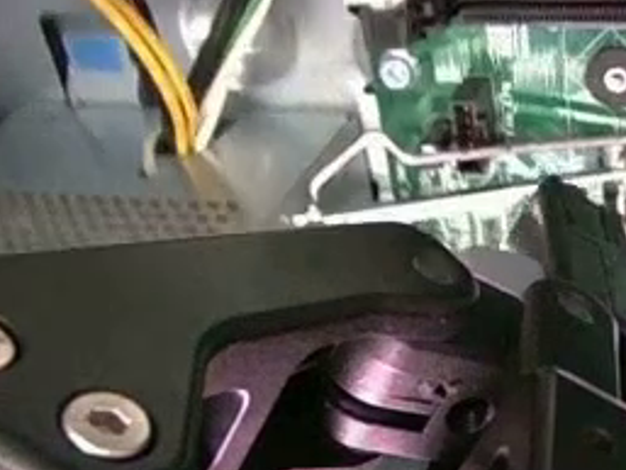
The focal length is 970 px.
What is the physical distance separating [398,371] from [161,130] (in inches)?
4.51

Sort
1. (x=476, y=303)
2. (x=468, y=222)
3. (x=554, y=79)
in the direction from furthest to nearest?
(x=468, y=222), (x=554, y=79), (x=476, y=303)

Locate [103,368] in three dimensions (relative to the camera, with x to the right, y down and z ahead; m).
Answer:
(-0.016, 0.011, 0.079)

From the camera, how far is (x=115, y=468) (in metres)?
0.071

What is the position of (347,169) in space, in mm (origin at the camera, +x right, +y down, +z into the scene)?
(8, -14, 215)

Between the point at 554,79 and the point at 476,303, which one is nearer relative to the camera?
the point at 476,303

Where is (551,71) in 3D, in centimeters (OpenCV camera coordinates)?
(4.6, -3.1, 18.3)

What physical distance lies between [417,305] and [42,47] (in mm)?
164

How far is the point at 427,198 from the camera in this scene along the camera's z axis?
0.680 ft

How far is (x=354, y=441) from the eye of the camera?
0.112 meters

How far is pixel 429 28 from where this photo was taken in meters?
0.172

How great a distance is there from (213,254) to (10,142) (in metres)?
0.148

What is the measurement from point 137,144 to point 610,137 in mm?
103

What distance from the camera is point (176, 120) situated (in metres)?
0.200

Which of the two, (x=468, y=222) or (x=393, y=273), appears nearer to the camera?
(x=393, y=273)

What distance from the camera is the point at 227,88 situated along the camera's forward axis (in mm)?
224

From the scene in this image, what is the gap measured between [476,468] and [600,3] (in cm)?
9.9

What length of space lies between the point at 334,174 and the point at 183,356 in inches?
5.05

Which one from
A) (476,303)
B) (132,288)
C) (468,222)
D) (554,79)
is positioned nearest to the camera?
(132,288)

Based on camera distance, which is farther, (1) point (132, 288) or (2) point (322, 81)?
(2) point (322, 81)

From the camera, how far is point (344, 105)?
0.712ft

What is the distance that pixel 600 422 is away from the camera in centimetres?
9.1

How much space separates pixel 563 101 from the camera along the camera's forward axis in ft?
0.607
